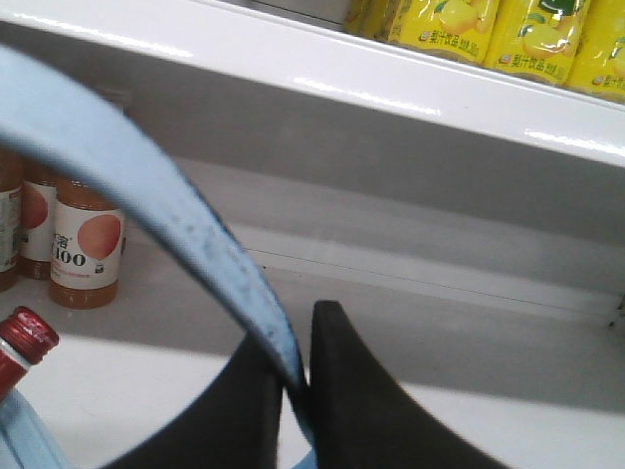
From where the picture was taken, the point at 57,405 is about 36.7 cm away.
The estimated distance from the point at 312,155 to the point at 231,40 is 38.0 cm.
From the viewpoint of this photo, the point at 312,155 is 61.3 cm away.
In this image, the depth of the point at 108,85 is roughly 55.0 cm.
Along the camera's viewing axis, the point at 166,438 is 6.5 cm out.
Along the camera's viewing axis, the point at 231,40 is 23.5 cm out.
From the viewpoint of this photo, the point at 333,389 is 8.2 cm away.
From the viewpoint of this photo, the point at 498,133 is 26.3 cm away.
